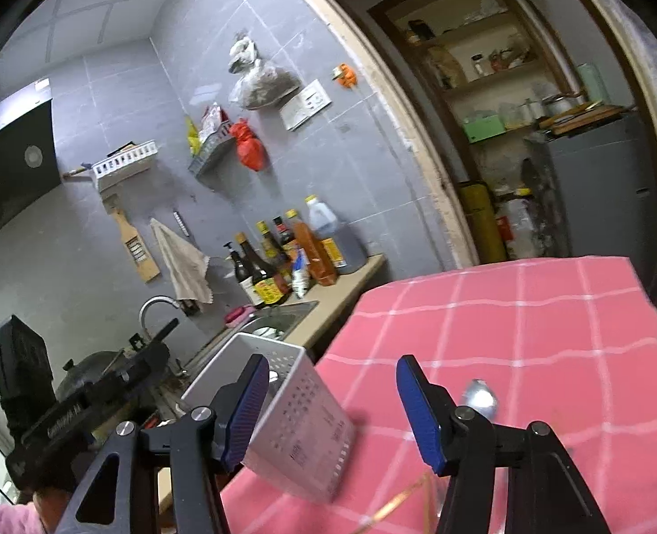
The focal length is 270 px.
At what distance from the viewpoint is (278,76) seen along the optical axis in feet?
2.00

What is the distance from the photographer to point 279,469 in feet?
0.58

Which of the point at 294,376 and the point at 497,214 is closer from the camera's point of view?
the point at 294,376

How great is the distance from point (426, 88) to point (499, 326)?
1640 mm

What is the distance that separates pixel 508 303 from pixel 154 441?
1.319ft

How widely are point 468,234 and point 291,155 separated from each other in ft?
1.89

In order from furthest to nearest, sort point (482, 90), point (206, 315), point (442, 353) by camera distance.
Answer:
point (482, 90) > point (206, 315) > point (442, 353)

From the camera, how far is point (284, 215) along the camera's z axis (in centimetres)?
95.9

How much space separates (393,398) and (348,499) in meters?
0.14

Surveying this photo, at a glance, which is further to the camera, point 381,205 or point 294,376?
point 381,205

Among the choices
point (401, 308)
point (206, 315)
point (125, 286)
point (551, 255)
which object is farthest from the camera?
point (551, 255)

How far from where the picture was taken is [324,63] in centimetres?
59.0

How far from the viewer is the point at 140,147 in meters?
0.71

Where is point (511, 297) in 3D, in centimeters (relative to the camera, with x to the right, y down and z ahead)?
(26.0, 3.8, 32.5)

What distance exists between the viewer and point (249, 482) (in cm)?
25.4

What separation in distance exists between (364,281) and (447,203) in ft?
1.00

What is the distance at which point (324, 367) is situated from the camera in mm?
406

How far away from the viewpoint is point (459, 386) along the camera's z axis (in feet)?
0.86

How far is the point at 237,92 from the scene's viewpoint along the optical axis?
0.66 meters

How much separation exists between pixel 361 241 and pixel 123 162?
2.765 ft

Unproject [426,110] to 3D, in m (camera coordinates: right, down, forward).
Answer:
(0.604, -0.999, 1.440)

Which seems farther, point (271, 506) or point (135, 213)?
point (135, 213)

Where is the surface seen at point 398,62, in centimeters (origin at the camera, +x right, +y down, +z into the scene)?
(42.6, -130.2, 132.9)
